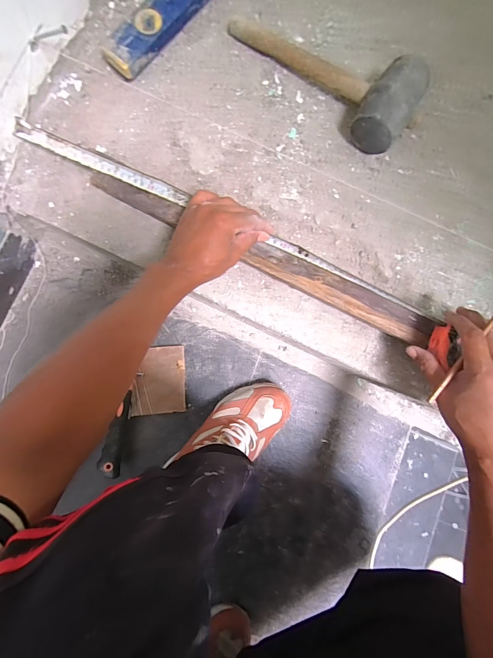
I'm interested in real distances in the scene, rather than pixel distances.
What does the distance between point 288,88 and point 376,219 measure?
0.243m

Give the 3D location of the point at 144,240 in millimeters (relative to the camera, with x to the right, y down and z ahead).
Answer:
(-151, -130, 453)

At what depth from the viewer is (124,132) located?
46.1 cm

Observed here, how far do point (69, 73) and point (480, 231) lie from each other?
0.657m

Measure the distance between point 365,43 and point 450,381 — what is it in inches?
20.73

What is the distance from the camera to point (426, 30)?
495 millimetres

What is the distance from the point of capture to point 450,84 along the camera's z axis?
486mm

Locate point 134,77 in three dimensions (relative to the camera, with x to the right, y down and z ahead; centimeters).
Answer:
(-16.5, -37.1, 45.4)

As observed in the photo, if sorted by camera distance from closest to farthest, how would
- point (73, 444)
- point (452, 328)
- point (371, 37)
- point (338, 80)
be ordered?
1. point (73, 444)
2. point (452, 328)
3. point (338, 80)
4. point (371, 37)

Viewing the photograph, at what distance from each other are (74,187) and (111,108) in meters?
0.133

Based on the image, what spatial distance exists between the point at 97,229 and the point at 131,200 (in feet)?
0.234

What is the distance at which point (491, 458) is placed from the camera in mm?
330

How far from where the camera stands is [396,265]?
0.459 m

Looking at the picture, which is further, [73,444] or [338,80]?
[338,80]

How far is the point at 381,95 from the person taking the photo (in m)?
0.406

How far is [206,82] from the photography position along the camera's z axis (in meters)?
0.469

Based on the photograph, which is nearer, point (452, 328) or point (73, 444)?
point (73, 444)

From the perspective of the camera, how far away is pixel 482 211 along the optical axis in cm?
46.9

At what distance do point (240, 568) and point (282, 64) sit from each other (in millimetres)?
863

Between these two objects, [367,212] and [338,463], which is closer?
[367,212]

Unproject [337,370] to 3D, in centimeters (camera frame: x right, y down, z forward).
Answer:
(17.3, 7.8, 58.4)

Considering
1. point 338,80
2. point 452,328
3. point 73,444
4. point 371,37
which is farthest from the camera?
point 371,37

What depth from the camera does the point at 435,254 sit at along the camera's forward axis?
1.526ft
